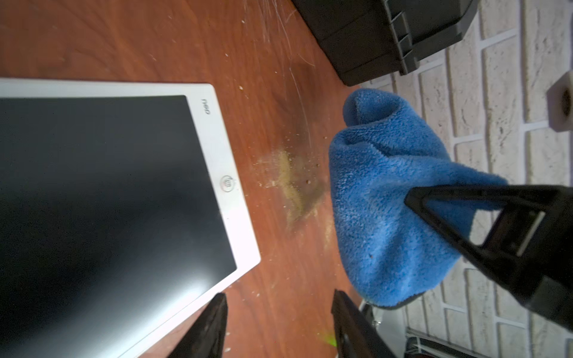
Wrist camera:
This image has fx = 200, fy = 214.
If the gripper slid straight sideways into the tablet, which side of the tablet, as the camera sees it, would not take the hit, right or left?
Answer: left
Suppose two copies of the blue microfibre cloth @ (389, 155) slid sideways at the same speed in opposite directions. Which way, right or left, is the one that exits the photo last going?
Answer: left
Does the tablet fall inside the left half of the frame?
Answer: yes
